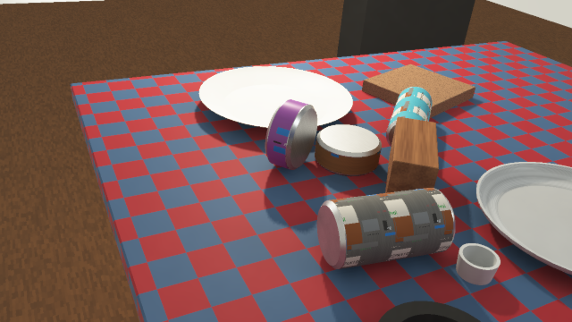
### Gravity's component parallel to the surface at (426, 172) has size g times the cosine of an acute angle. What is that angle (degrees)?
1 deg

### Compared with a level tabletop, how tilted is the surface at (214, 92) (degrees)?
26 deg

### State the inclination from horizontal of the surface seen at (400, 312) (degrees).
0 deg

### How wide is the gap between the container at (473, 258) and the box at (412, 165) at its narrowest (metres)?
0.078 m

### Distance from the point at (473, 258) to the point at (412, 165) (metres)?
0.115 m

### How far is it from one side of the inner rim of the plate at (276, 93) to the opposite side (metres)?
0.237 m

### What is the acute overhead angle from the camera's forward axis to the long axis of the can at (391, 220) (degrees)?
70 deg

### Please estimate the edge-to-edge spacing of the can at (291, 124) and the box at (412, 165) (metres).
0.099 m

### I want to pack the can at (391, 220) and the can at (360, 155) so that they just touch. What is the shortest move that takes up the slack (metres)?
0.104 m

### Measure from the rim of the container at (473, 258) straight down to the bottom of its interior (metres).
0.018 m

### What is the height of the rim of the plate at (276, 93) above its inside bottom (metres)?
0.018 m

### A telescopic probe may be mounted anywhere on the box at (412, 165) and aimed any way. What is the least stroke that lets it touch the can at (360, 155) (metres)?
0.013 m

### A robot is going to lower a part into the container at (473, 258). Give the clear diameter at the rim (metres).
0.032 m

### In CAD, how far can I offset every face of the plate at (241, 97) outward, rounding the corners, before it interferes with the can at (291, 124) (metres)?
0.013 m

